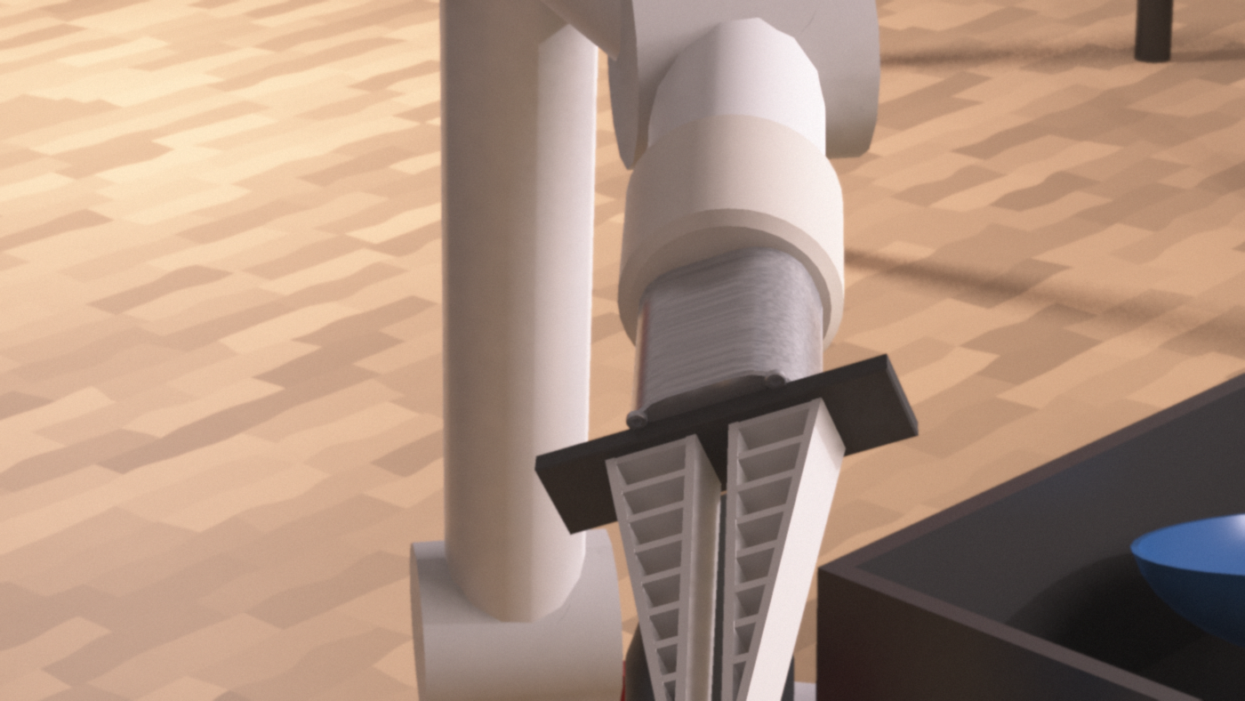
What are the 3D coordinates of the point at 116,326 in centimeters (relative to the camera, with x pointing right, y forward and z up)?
(-30.0, 180.1, 1.4)

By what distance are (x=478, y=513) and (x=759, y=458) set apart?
0.301 m

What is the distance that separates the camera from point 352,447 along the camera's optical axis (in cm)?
162.3

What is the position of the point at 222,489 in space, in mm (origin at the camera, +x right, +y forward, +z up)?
(-206, 1571, -72)

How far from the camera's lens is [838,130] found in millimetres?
817

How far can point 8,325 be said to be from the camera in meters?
1.806

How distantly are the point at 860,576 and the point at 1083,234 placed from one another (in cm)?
80.4

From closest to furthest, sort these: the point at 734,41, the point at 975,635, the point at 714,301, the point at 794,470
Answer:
the point at 794,470 → the point at 714,301 → the point at 734,41 → the point at 975,635

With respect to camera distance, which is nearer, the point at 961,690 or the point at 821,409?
the point at 821,409

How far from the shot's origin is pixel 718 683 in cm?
104.6

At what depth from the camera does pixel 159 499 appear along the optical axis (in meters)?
1.560

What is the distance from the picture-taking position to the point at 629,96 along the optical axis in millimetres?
818

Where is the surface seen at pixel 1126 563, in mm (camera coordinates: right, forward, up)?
(220, 1329, -93)

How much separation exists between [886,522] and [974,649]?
384mm

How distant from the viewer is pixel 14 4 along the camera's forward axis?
2.532m

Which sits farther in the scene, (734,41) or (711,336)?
(734,41)

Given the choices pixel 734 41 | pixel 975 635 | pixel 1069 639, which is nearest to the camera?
pixel 734 41

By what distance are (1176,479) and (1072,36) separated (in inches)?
43.59

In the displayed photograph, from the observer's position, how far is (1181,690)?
4.400ft

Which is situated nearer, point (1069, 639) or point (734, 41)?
point (734, 41)

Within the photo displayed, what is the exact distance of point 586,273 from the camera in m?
0.928

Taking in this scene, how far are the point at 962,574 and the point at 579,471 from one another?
56.6cm

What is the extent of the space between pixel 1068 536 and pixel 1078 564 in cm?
1.7
